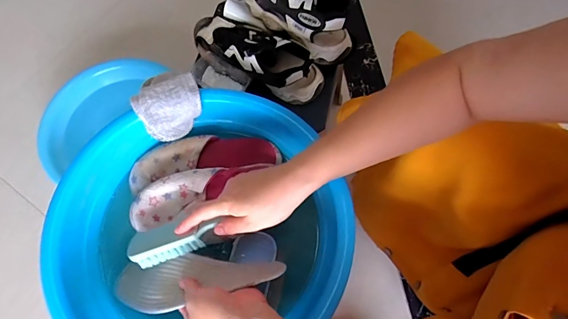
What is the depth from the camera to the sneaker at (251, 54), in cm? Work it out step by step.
Opposite edges: (197, 22), (321, 89)
Actual size across the line of sight ≈ 23.6 cm
Apparent size = √((321 - 197)² + (89 - 22)²) = 141 px
Focal length ≈ 360 px
Distance from the camera = focal length × actual size / apparent size = 360 × 23.6 / 141 = 60.3 cm
